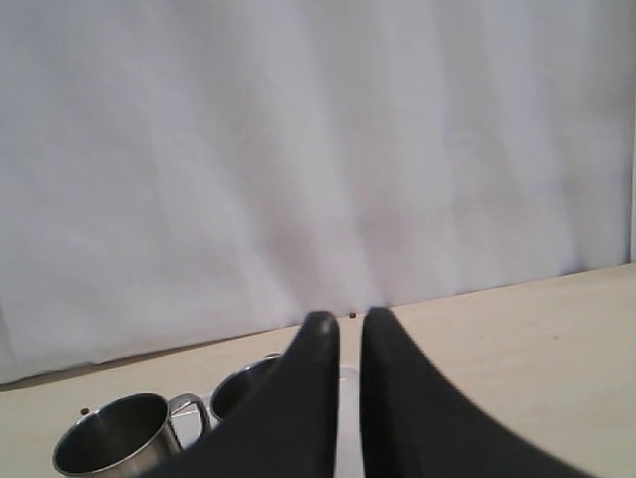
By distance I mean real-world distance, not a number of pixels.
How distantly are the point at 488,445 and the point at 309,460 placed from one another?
21 millimetres

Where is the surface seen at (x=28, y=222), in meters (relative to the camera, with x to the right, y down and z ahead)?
(-0.331, -0.020, 0.687)

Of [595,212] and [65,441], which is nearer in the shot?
[65,441]

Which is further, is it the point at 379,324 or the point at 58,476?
the point at 58,476

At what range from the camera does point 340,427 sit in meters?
0.530

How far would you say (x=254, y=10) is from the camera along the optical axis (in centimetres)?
62.8

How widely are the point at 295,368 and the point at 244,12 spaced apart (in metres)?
0.602

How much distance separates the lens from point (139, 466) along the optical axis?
1.413 feet

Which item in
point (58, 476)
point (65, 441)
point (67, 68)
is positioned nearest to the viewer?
point (65, 441)

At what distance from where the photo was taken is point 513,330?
641mm

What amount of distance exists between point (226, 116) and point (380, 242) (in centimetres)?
23.9

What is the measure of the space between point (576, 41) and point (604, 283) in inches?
11.24

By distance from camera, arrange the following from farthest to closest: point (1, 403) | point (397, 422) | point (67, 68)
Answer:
point (1, 403), point (67, 68), point (397, 422)

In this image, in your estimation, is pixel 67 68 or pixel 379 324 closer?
pixel 379 324

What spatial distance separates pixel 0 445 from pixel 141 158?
1.084ft

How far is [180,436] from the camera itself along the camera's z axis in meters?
0.570

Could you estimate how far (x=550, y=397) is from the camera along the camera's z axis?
0.524 metres

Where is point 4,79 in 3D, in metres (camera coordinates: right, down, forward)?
(-0.333, -0.170, 0.634)

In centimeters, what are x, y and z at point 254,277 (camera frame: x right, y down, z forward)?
(-7.8, 4.7, 73.1)

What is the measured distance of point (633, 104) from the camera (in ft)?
2.294

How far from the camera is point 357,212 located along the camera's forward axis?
2.344 feet

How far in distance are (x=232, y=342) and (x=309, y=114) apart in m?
0.295

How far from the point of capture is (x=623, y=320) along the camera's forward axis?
2.032 feet
